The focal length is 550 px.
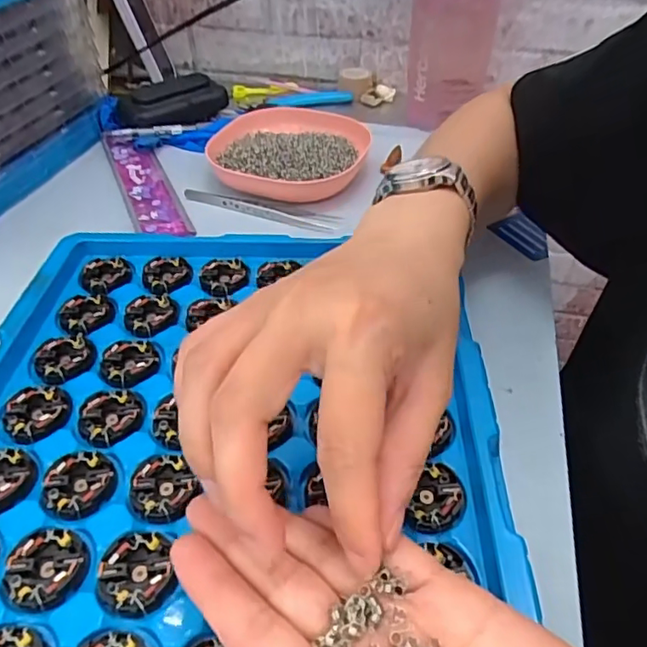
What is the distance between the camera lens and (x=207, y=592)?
18.1 centimetres

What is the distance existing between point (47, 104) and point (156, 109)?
9.5cm

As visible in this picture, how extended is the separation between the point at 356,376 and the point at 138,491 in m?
0.137

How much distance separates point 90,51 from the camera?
52.3 centimetres

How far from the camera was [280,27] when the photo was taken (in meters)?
0.607

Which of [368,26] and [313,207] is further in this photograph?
[368,26]

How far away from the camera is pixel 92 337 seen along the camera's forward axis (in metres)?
0.328

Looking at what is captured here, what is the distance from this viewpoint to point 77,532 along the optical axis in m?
0.244

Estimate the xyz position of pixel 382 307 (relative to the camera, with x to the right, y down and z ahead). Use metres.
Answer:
(0.019, -0.005, 0.178)

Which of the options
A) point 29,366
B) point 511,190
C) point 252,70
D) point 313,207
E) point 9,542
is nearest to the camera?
point 9,542

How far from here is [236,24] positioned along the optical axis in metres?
0.609

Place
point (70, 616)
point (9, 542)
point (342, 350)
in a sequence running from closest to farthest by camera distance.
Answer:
point (342, 350) → point (70, 616) → point (9, 542)

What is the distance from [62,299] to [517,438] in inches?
11.19

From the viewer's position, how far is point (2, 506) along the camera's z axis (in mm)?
251

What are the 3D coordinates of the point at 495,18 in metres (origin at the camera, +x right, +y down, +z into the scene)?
(0.158, -0.281, 0.496)

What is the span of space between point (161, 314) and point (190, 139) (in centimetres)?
25.7

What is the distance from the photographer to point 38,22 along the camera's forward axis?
17.57 inches

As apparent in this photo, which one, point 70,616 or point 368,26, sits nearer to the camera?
point 70,616

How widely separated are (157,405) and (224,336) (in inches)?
4.70

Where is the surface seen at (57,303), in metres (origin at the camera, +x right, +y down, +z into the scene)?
(-0.167, -0.012, 0.344)

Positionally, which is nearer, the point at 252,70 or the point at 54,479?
the point at 54,479

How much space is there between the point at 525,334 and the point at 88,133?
44.3 cm

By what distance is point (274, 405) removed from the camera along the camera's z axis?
17.0 cm
